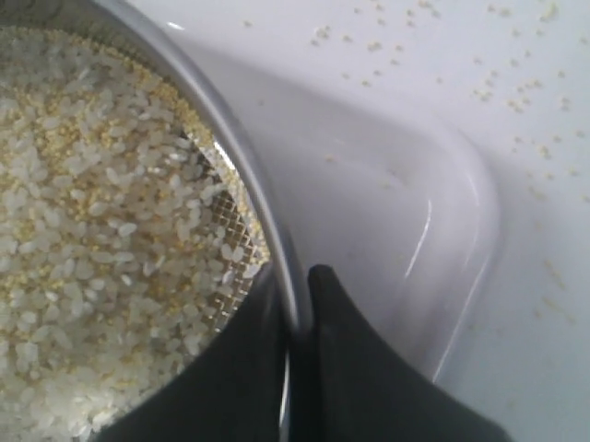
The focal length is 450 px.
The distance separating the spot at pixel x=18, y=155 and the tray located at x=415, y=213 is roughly 11.5 cm.
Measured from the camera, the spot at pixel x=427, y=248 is 13.1 cm away.
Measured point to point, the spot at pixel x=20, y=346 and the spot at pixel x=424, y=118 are 13.2 cm apart.
